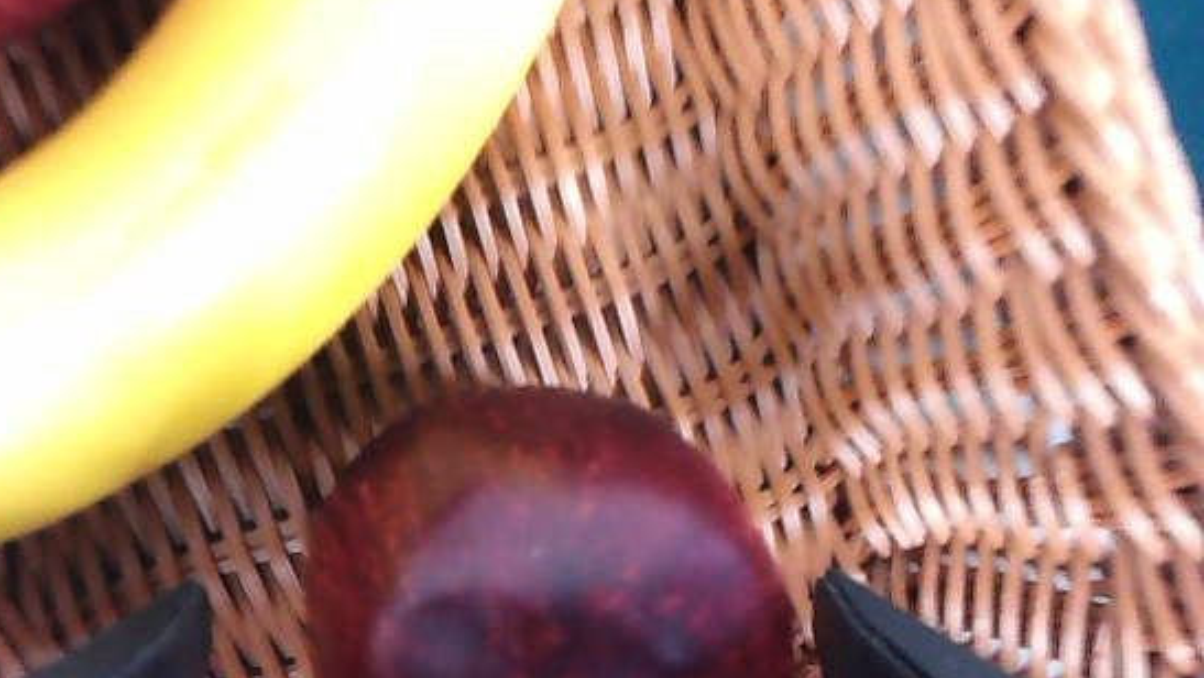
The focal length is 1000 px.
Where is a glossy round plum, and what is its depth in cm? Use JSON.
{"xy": [549, 635], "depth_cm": 10.5}
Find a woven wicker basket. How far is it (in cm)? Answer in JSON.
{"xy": [940, 276], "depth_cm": 14.2}
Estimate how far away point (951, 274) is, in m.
0.140
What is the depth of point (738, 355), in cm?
17.1
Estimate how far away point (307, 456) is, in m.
0.161
